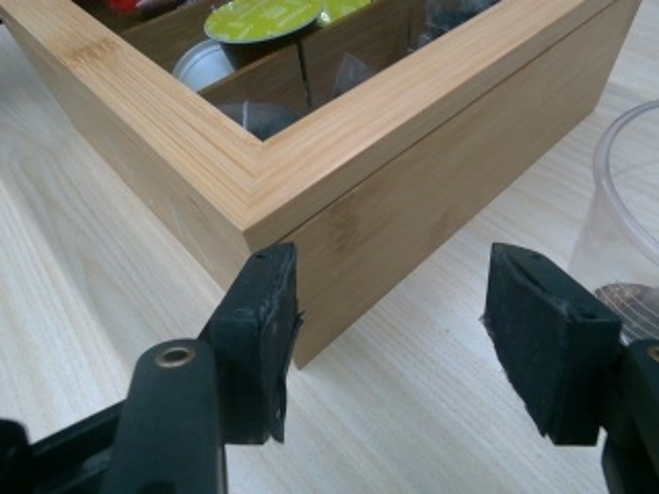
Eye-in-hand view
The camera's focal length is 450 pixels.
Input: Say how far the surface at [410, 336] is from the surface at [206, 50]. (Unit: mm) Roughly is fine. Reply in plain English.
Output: Roughly 166 millimetres.
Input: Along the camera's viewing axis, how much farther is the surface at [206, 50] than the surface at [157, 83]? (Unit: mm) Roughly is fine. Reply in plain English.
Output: Roughly 65 millimetres farther from the camera.
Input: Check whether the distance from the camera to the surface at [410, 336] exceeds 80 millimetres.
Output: Yep.
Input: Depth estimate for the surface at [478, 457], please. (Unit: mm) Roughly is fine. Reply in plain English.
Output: About 152 millimetres from the camera.
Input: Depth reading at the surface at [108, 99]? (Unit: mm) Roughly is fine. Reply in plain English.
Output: The surface at [108, 99] sits about 153 millimetres away.
